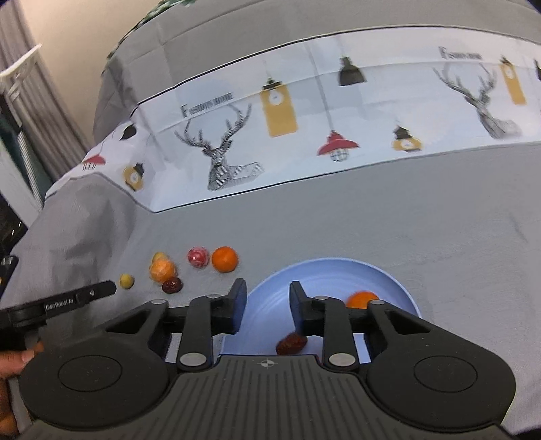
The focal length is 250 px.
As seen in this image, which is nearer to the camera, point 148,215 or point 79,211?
point 79,211

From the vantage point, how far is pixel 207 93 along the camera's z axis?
1.680 ft

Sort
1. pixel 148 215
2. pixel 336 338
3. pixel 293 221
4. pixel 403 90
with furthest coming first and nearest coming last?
pixel 148 215 → pixel 403 90 → pixel 293 221 → pixel 336 338

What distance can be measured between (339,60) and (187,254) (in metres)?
0.48

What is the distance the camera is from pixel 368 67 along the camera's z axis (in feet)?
1.37

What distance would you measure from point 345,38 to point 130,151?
54.4 centimetres

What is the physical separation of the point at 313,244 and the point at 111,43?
3.029 feet

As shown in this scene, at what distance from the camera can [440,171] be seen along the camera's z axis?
0.34m

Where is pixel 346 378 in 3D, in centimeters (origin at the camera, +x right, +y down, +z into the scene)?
(1.8, 3.6, 5.0)

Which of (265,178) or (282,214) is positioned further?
(265,178)

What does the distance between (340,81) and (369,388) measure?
53.4 cm

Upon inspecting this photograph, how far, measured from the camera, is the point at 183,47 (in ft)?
1.52

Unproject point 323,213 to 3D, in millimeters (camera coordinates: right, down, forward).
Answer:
(82, -20, 370)

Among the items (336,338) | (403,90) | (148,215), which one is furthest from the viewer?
(148,215)

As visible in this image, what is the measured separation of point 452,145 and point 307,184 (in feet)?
0.99

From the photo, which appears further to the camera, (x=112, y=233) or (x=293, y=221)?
(x=112, y=233)

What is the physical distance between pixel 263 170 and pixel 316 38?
313 mm

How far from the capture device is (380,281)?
24.3 centimetres

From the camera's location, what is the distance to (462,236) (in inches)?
10.07

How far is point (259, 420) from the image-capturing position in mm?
39

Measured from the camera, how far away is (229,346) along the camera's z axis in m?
0.24

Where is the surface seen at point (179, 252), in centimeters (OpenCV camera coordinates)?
(-15.0, 4.3, 41.3)

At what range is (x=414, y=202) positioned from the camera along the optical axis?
12.71 inches
